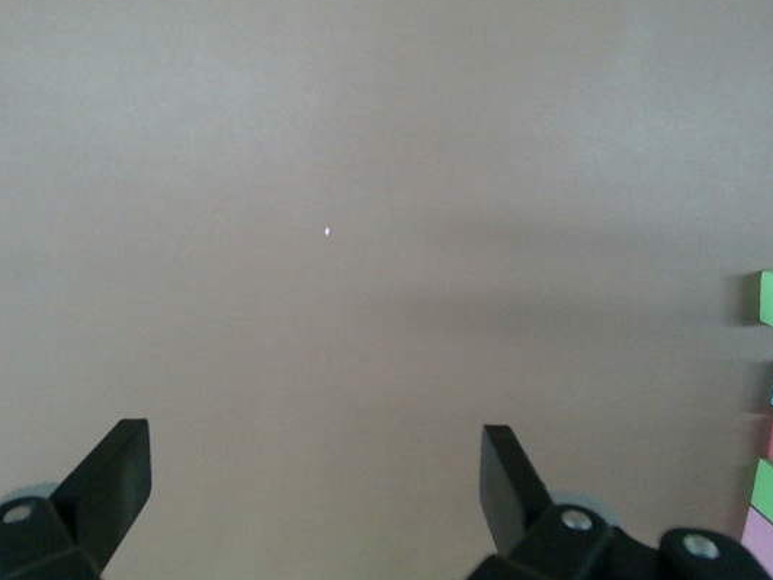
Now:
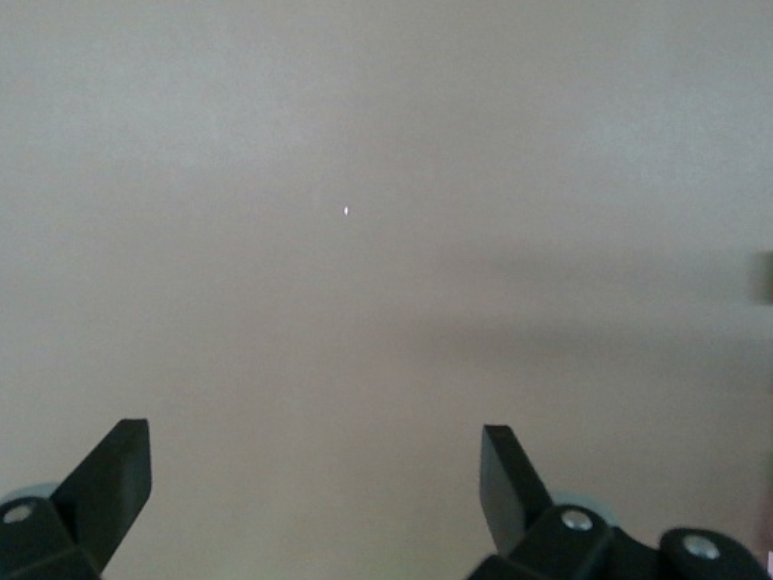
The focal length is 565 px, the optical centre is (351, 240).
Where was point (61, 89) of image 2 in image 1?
[34, 101]
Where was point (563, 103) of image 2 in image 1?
[545, 125]
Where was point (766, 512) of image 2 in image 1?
[732, 523]
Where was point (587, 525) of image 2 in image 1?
on the gripper
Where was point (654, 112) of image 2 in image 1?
[635, 135]
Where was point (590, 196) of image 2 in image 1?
[570, 218]
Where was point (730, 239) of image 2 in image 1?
[705, 260]
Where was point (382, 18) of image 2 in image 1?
[366, 34]
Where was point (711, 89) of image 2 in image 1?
[691, 113]
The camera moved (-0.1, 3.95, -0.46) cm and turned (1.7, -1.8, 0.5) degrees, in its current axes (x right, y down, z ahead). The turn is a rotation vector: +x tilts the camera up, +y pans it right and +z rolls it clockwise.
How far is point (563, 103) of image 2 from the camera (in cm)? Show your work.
Match in image 1: (545, 125)
Lens distortion: small
Corrected for the turn = (545, 125) rotated by (-1.7, 1.8, -0.5) degrees = (563, 139)
Disparity in y = 139 - 103 = 36 px
Pixels from centre = 139 - 240 = -101 px
Depth = (focal length * move down - pixels from centre * move ahead) / disparity = (565 * 3.95 - (-101) * (-0.46)) / 36 = (2231.75 - 46.46) / 36 = 2185.29 / 36 = 60.7 cm
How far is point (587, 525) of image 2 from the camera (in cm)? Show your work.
Match in image 1: it moves with the camera, so can't triangulate
Depth by eye ~ 10.7 cm
